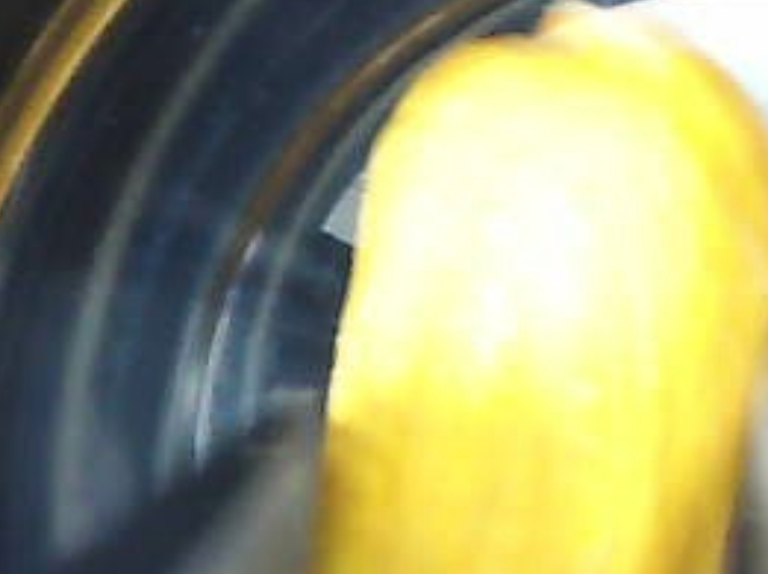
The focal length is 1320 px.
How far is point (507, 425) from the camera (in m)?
0.117
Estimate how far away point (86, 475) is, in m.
0.170
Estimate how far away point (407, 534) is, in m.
0.116
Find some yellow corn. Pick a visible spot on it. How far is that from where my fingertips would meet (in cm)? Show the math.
Where the fingertips would meet: pixel (540, 428), depth: about 13.4 cm
Yellow corn: pixel (548, 236), depth: about 11.9 cm
Ahead = object depth - fingertip depth = 11.9 - 13.4 = -1.5 cm
Right of the fingertips: about 0.1 cm
Down from the fingertips: about -2.0 cm
Distance = sqrt(ahead^2 + right^2 + down^2) = sqrt((-1.5)^2 + 0.1^2 + (-2.0)^2) = 2.5 cm
